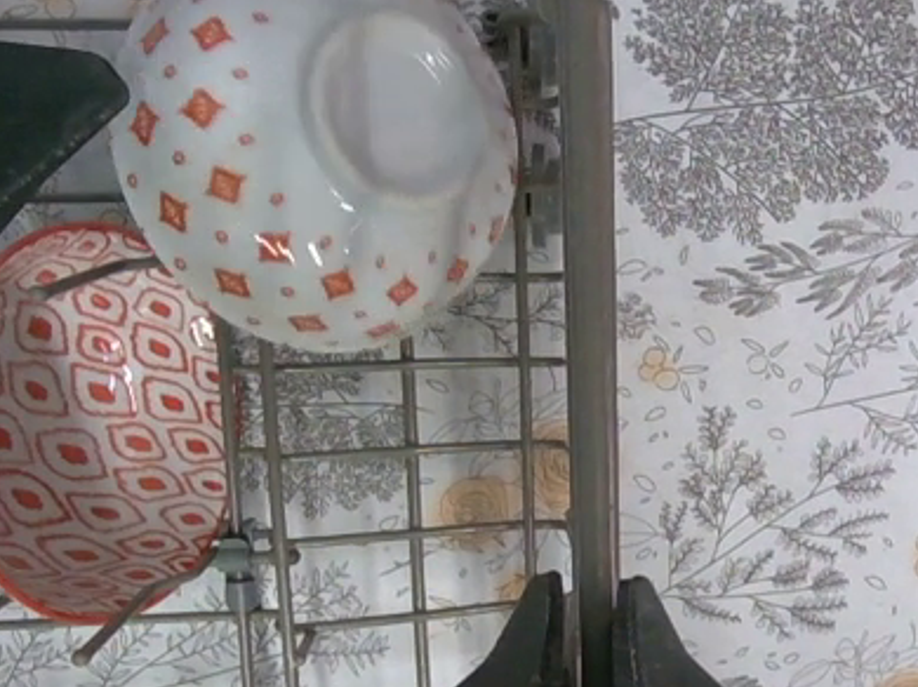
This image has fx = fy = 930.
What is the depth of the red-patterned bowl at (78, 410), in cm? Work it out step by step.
Physical size ≈ 11.2 cm
Opposite edges: (62, 227), (93, 621)
Size in pixels = √((93 - 62)² + (621 - 227)²) = 395 px
Distance = focal length · physical size / size in pixels = 930 · 11.2 / 395 = 26.4 cm
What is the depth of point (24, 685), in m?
0.356
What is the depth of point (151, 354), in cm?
30.2
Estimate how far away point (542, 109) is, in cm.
34.5
